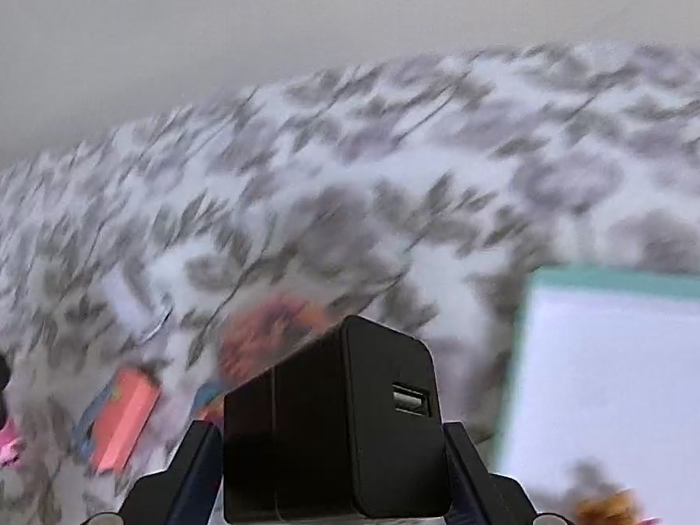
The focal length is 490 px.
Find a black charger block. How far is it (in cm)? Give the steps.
Position in the image: (336, 432)
Edges: (330, 331), (337, 517)
Apparent span = sqrt((337 - 330)**2 + (517 - 331)**2) = 186 px
Physical span ~ 3.7 cm
Depth = focal length * physical span / apparent span = 490 * 3.7 / 186 = 9.7 cm
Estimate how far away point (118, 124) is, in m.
0.581
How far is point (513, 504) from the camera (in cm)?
7.9
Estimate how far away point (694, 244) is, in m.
0.217
